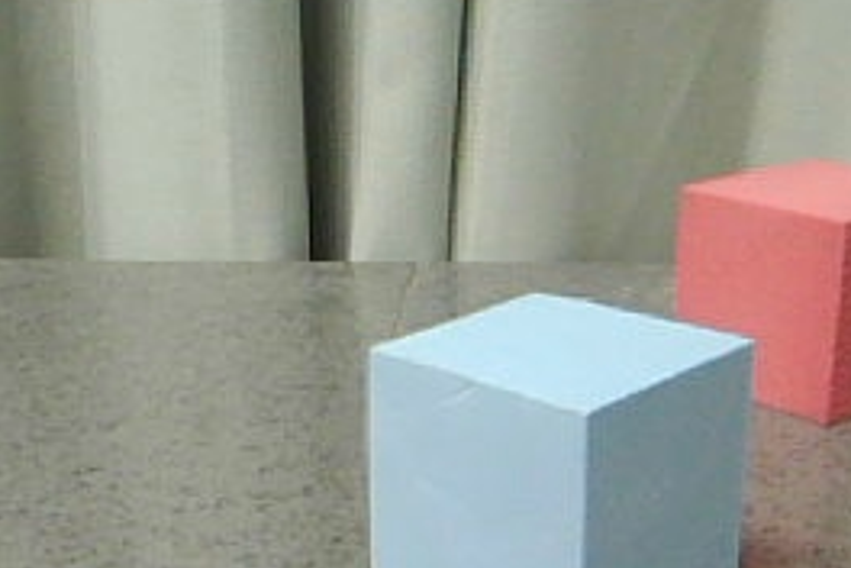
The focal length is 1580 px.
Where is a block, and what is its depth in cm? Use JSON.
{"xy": [559, 440], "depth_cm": 31.2}
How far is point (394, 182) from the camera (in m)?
0.628
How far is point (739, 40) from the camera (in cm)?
61.4
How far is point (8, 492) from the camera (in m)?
0.429
